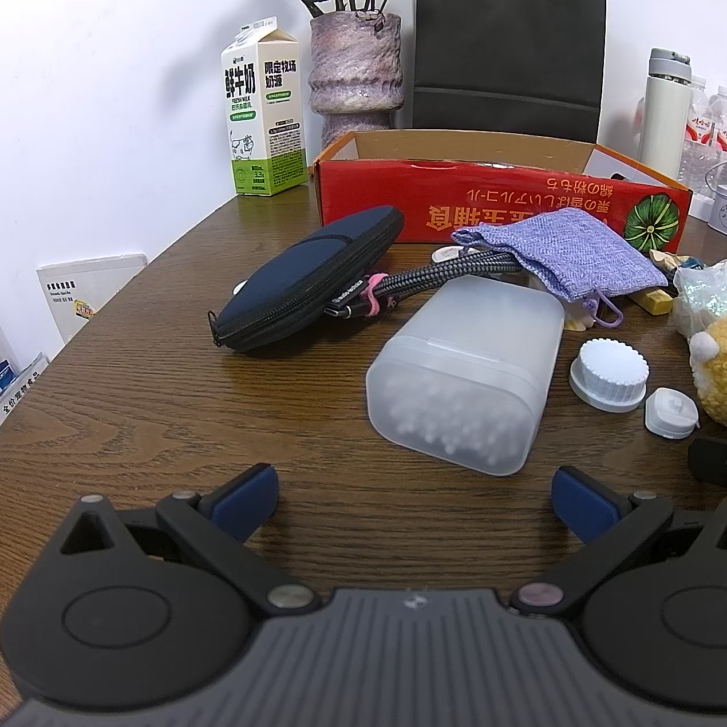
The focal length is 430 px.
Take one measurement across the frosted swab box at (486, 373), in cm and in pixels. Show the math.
True span ~ 6.1 cm
Opposite edges: (387, 341), (547, 393)
Span in the image = sqrt((547 - 387)**2 + (393 - 341)**2) = 168 px
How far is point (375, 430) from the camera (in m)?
0.18
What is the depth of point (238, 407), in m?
0.19
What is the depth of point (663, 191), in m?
0.30
